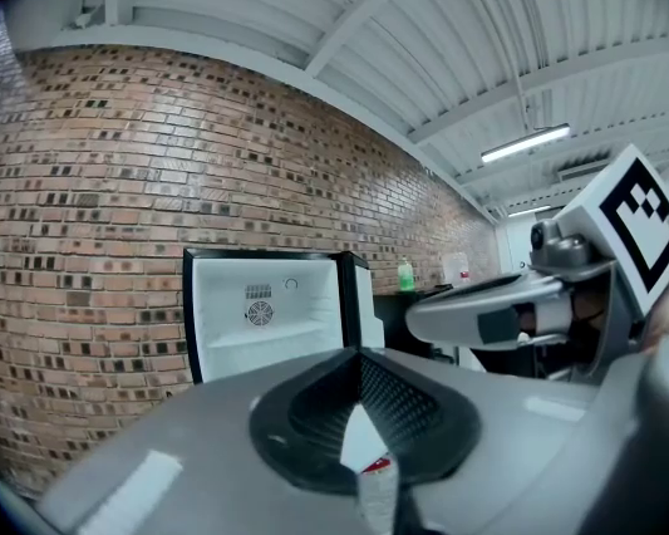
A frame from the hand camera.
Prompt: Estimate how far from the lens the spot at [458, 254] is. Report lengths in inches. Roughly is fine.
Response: 64 inches

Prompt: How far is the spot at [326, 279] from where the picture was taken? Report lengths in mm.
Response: 628 millimeters

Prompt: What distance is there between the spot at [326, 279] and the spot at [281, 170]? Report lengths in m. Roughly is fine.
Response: 0.70 meters

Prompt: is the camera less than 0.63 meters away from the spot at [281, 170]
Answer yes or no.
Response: No

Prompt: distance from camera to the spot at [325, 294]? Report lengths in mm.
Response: 639 millimeters

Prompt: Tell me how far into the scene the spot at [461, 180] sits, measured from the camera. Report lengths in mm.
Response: 2917 millimeters

